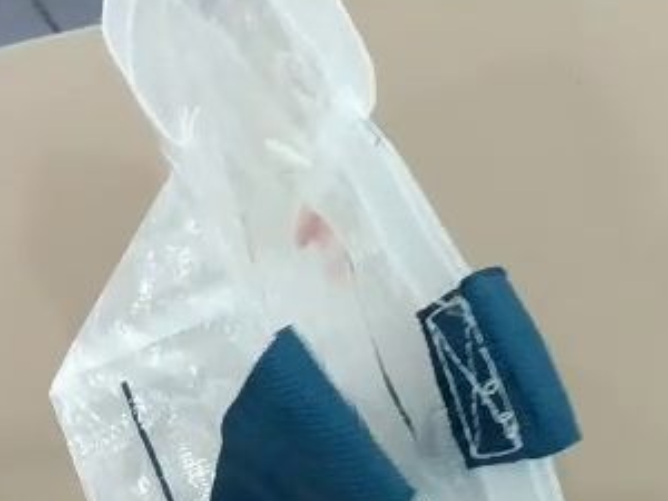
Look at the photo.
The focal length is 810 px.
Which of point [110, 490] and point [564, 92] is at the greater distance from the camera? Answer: point [564, 92]
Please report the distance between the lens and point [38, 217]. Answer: 38.2 cm
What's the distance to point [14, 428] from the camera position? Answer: 34.9 cm
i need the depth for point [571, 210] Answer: 46.3 cm
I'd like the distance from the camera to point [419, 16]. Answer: 47.5 cm
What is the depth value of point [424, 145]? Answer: 44.8 cm
